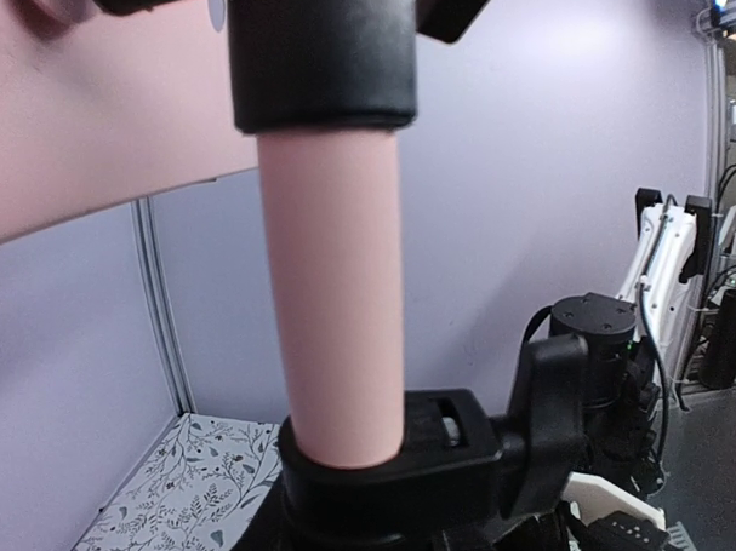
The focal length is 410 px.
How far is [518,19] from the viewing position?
533 mm

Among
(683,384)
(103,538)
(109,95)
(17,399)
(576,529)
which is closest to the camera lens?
(109,95)

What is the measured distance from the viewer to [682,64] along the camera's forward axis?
51.0 centimetres

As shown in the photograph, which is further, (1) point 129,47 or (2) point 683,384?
(2) point 683,384

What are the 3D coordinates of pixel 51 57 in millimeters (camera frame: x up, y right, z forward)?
(52, -77, 70)

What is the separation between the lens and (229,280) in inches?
27.70

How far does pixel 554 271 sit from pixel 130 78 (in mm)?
668

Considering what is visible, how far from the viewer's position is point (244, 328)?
0.728 metres

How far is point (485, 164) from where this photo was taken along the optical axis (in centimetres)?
60.7

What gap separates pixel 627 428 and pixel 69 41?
1.263 ft

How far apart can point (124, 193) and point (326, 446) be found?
0.299 ft

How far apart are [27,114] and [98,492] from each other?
67.3 cm

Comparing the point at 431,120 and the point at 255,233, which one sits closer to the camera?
the point at 431,120

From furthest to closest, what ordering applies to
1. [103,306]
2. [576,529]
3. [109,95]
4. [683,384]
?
[683,384] → [103,306] → [576,529] → [109,95]

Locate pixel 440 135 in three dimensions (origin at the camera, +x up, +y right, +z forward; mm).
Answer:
(215, 112, 602)

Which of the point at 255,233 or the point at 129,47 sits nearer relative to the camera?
the point at 129,47

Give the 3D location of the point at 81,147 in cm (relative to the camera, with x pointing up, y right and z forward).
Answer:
(3.3, -7.4, 8.6)

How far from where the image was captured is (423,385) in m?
0.725

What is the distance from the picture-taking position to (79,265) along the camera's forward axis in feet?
1.699

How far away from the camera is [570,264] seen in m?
0.637

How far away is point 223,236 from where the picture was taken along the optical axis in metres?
0.681

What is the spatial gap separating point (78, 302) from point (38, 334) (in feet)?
0.310
